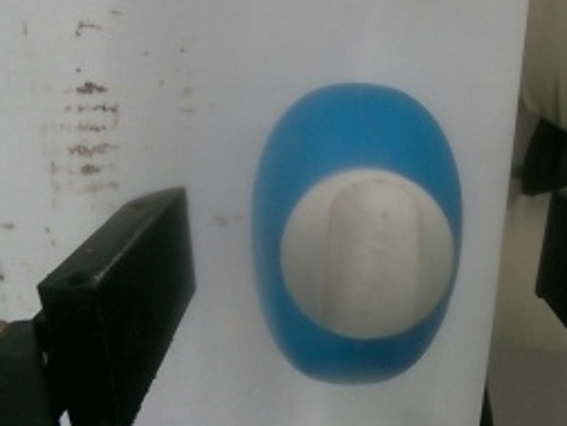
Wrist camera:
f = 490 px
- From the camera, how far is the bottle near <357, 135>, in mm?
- 107 mm
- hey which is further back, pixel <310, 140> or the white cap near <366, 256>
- pixel <310, 140>
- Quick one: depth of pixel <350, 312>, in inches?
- 3.5 in
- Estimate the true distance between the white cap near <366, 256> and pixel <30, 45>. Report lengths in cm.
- 26.7 cm
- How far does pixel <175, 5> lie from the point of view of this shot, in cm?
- 26.6 cm
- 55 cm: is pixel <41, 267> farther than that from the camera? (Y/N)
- N
